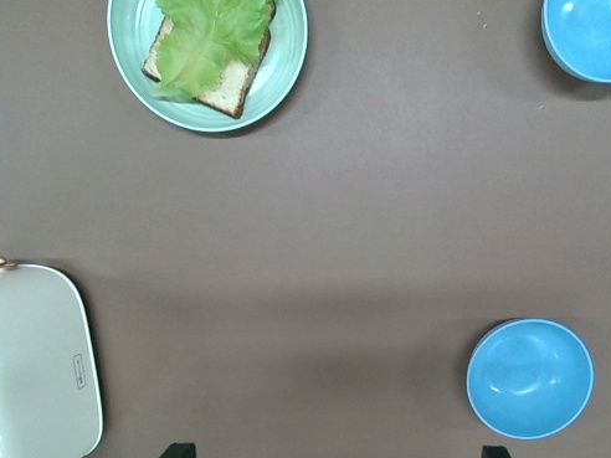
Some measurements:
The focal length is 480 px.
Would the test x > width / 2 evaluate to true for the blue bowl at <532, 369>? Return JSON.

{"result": "yes"}

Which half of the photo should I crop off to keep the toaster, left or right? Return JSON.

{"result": "right"}

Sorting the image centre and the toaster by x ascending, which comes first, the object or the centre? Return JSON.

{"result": "the object"}

